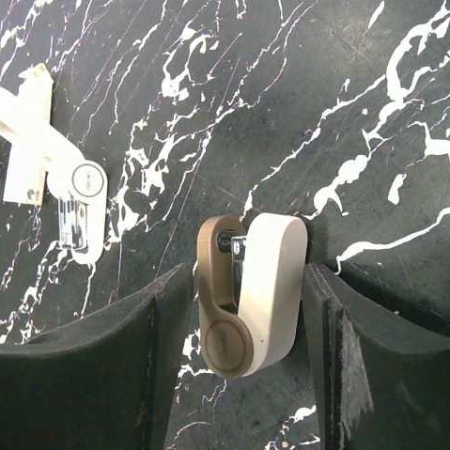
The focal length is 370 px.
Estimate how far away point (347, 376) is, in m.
0.086
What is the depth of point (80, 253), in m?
0.244
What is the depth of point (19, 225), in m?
0.313
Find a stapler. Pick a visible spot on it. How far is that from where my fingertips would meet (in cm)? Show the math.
Where the fingertips would meet: pixel (248, 270), depth ≈ 14.9 cm
Stapler: pixel (250, 271), depth ≈ 14.2 cm
Ahead = object depth − fingertip depth = 14.2 − 14.9 = -0.7 cm
Right of the fingertips ≈ 0.1 cm
Down from the fingertips ≈ 0.0 cm
Straight-line distance = √(ahead² + right² + down²) = √((-0.7)² + 0.1² + 0.0²) = 0.7 cm
